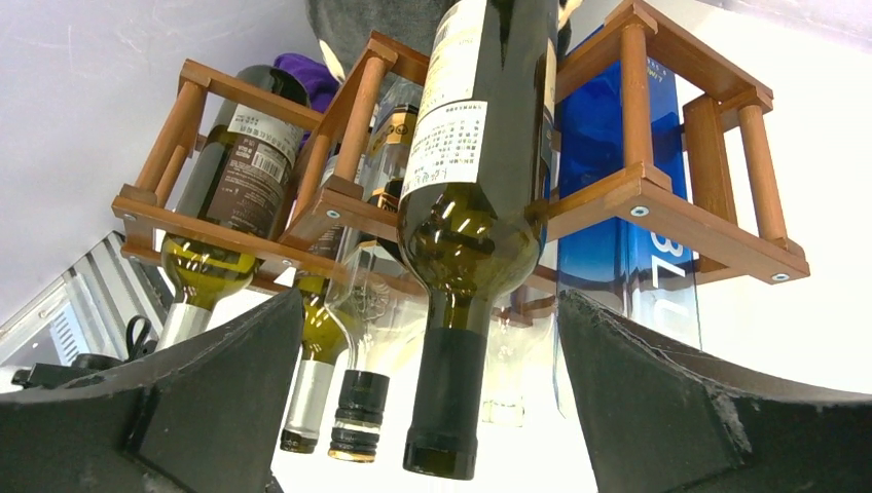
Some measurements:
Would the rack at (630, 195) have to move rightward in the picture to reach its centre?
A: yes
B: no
B
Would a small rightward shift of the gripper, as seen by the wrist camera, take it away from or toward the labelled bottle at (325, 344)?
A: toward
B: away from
B
